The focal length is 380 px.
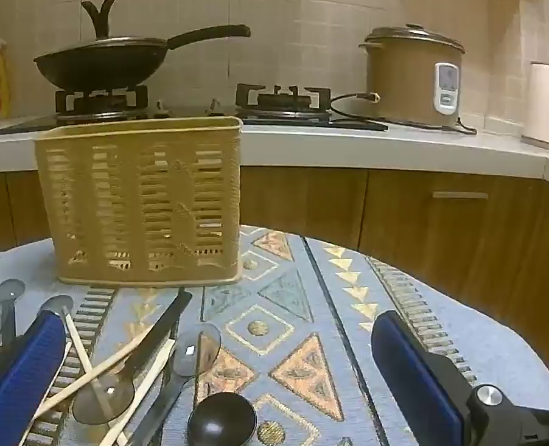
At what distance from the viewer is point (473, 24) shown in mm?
1096

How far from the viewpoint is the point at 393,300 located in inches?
12.78

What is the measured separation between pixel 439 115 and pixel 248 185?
543 millimetres

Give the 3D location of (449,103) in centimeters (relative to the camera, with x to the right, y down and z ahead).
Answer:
(42.8, -27.9, 80.2)

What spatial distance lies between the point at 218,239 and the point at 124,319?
0.107 meters

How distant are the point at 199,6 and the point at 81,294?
943 millimetres

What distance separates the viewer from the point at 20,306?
10.94 inches

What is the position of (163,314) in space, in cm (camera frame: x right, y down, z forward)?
(-9.0, 7.6, 29.4)

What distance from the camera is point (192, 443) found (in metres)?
0.177

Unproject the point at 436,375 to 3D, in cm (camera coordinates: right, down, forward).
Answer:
(3.9, 3.6, 7.8)

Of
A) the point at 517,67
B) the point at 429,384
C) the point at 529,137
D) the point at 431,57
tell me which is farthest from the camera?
the point at 517,67

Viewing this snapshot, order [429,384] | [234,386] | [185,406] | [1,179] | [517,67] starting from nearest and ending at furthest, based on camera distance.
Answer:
[429,384], [185,406], [234,386], [1,179], [517,67]

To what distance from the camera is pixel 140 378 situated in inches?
8.82

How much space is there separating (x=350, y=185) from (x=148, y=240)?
0.373 metres

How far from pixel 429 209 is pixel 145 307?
52.9 centimetres

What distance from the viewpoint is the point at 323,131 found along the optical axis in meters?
0.572

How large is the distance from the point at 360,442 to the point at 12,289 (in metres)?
0.333

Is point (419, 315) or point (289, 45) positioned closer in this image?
point (419, 315)

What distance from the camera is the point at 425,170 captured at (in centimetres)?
59.6

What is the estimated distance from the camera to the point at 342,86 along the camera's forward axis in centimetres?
110.1

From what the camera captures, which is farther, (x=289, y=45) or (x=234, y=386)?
(x=289, y=45)

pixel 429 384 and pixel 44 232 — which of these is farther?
pixel 44 232

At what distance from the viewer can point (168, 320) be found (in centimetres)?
28.7
